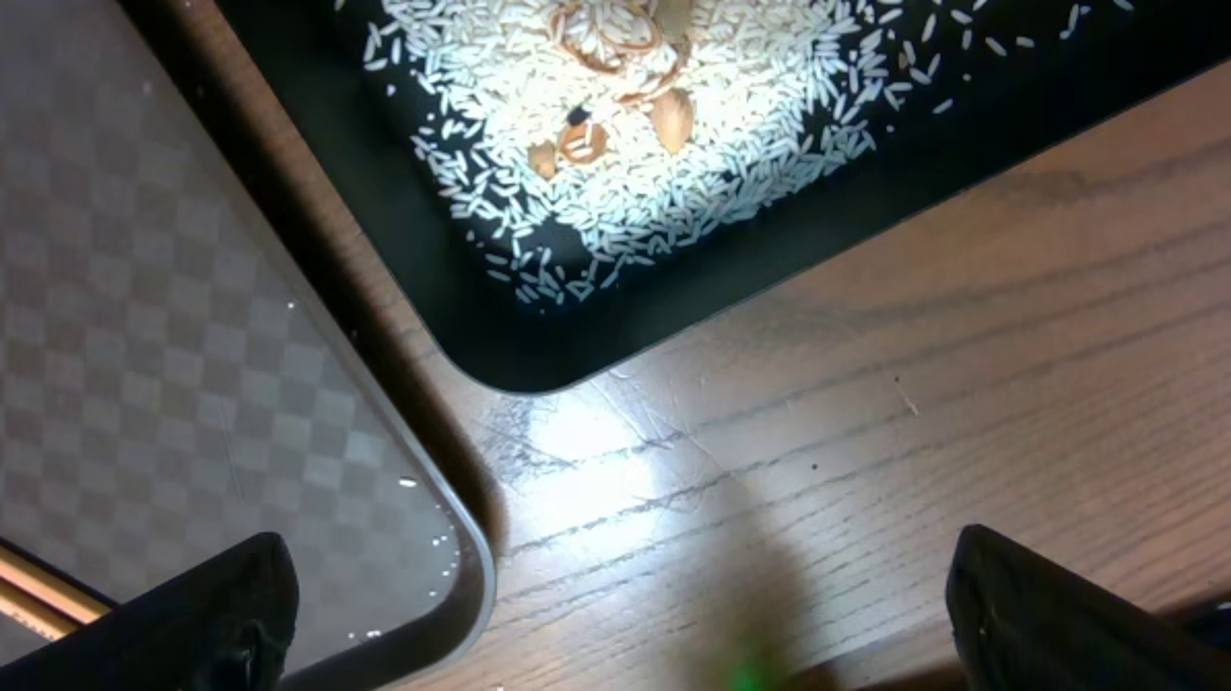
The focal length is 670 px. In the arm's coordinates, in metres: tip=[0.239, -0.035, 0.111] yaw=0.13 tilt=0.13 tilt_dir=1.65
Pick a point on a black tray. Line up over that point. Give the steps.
Black tray: at (1199, 19)
Going straight down, the gripper lands at: (607, 384)
Gap right in the image: about 0.152 m
Gap up in the image: about 0.091 m
Image right, in the arm's axes = (cos(yaw), sin(yaw)) = (cos(0.13), sin(0.13)) = (0.992, 0.130)
Image up, in the arm's axes = (-sin(yaw), cos(yaw)) = (-0.130, 0.992)
Move = gap right * image right + gap up * image up = 0.152 * (0.992, 0.130) + 0.091 * (-0.130, 0.992) = (0.139, 0.110) m
New position = tip + move = (0.239, -0.035) + (0.139, 0.110) = (0.378, 0.075) m
Distance to move = sqrt(0.139^2 + 0.110^2) = 0.177 m
Lined up before the move (within 0.02 m)? 0.177 >= 0.02, so no
